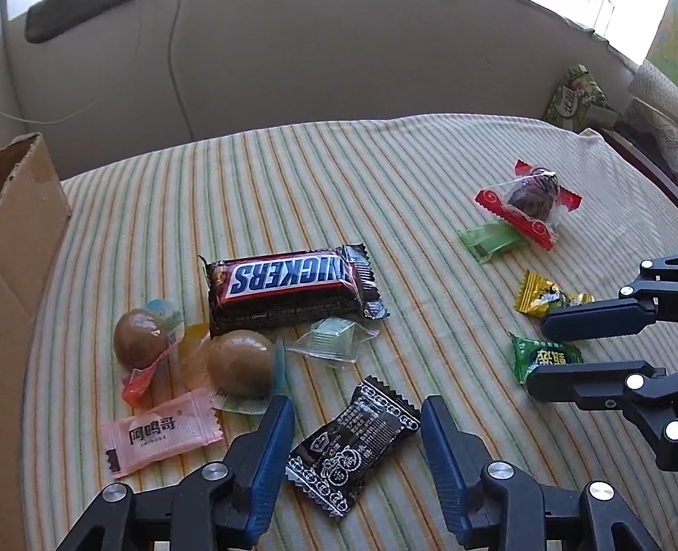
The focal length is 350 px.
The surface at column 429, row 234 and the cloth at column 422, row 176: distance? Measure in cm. Roughly 5.9 cm.
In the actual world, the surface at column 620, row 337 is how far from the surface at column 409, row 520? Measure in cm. Roughly 15.9 cm.
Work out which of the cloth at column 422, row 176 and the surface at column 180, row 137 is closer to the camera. The cloth at column 422, row 176.
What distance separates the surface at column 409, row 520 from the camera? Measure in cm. Roughly 9.4 cm.
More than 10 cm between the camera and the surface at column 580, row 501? No.
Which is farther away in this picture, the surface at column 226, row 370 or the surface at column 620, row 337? The surface at column 620, row 337.
